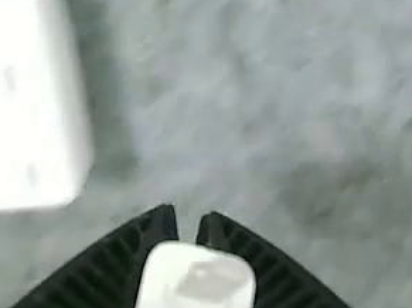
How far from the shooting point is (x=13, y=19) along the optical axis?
127mm

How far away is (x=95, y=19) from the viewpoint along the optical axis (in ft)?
0.48

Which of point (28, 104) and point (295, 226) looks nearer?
point (28, 104)

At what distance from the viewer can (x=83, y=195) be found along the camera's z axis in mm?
168

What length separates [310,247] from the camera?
6.82 inches

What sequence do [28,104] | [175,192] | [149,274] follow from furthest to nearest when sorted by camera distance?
1. [175,192]
2. [28,104]
3. [149,274]

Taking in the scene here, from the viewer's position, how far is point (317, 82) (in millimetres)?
151

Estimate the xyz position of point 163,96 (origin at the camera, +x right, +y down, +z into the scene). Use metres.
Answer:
(-0.010, -0.014, 0.155)

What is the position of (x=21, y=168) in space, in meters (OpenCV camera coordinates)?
(-0.040, 0.003, 0.143)

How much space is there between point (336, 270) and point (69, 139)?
82 millimetres

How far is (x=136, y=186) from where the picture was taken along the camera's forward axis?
0.546 feet

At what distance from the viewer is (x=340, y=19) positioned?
14.3cm

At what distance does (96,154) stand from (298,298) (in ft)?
0.25

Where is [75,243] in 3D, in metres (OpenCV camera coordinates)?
(-0.035, 0.024, 0.175)

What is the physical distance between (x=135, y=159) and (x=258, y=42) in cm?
4.3

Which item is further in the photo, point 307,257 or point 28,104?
point 307,257

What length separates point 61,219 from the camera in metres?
0.17

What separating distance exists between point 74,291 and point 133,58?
65 millimetres

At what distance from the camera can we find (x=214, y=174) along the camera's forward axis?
0.537 ft

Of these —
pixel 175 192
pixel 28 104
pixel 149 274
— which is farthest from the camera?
pixel 175 192

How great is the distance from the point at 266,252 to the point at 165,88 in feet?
0.18

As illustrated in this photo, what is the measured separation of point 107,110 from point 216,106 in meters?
0.03
